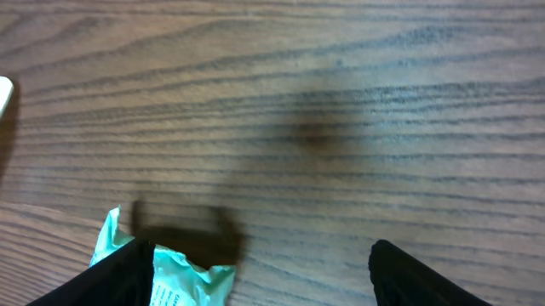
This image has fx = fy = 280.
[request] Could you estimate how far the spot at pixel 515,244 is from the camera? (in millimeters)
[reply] approximately 118 millimeters
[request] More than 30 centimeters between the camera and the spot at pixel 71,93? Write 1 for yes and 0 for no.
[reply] 0
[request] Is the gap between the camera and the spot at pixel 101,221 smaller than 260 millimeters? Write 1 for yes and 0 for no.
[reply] 1
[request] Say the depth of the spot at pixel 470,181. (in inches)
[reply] approximately 4.8 inches
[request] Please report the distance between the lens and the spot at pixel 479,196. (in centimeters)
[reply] approximately 12.0 centimeters
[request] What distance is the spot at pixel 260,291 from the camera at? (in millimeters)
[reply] approximately 146 millimeters
